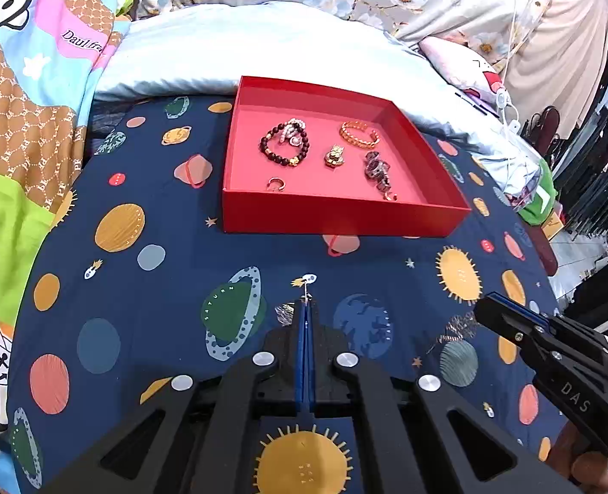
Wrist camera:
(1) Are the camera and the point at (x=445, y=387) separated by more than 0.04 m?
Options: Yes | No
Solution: Yes
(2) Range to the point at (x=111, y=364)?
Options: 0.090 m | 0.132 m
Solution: 0.132 m
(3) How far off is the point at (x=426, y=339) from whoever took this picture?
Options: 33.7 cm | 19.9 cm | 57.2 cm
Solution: 19.9 cm
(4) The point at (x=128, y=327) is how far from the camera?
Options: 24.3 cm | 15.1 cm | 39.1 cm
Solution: 15.1 cm
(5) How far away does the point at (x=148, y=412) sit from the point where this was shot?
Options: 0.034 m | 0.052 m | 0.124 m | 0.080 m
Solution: 0.052 m
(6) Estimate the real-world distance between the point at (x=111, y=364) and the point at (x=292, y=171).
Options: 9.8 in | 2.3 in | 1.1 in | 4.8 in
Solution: 9.8 in
